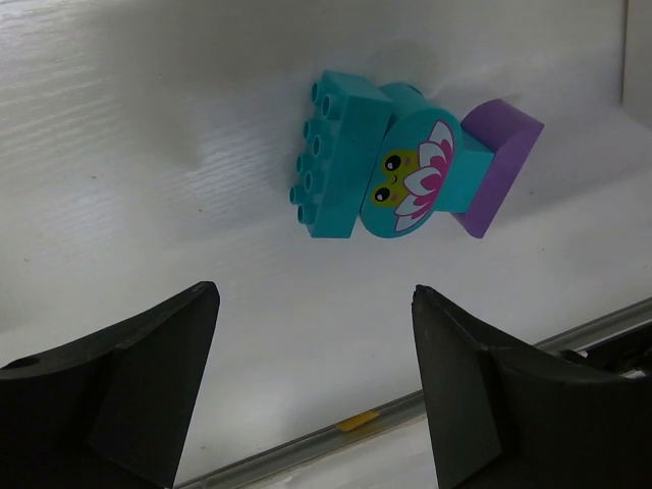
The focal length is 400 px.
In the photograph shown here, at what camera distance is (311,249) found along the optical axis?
8.78 inches

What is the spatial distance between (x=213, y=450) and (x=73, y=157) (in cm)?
26.9

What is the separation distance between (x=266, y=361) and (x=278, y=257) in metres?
0.09

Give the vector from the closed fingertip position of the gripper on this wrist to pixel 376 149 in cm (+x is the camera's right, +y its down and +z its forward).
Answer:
(2.6, -5.6, 0.9)

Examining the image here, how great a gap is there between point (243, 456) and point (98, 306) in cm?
22.0

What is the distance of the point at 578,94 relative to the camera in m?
0.21

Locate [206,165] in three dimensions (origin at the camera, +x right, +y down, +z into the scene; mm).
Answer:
(-52, -36, 175)

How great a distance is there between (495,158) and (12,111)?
0.19 metres

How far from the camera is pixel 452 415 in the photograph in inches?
3.82

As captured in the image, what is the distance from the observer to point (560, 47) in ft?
0.62

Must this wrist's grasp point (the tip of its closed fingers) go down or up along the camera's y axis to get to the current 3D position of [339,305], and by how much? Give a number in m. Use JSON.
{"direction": "down", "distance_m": 0.020}

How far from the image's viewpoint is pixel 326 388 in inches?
12.66

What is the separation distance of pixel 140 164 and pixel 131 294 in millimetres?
75

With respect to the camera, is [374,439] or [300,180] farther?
[374,439]

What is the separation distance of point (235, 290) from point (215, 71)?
0.12 meters

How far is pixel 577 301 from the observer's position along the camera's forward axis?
356 millimetres

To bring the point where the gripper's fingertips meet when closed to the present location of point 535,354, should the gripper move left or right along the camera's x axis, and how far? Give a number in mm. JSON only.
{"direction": "right", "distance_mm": 50}

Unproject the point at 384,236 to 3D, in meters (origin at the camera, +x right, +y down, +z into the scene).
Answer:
(0.028, -0.005, 0.190)

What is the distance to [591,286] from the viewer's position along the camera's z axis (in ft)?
1.14

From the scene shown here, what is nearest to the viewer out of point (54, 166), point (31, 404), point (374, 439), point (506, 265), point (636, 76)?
point (31, 404)

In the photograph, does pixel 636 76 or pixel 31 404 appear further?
pixel 636 76

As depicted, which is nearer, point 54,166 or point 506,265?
point 54,166

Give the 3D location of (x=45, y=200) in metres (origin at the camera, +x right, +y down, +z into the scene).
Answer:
(-0.116, -0.020, 0.163)

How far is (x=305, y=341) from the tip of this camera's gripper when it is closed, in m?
0.13

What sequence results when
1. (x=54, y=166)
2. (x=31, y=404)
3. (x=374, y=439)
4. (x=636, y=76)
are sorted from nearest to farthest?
1. (x=31, y=404)
2. (x=54, y=166)
3. (x=636, y=76)
4. (x=374, y=439)

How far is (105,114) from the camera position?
0.15 m

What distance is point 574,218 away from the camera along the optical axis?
0.28m
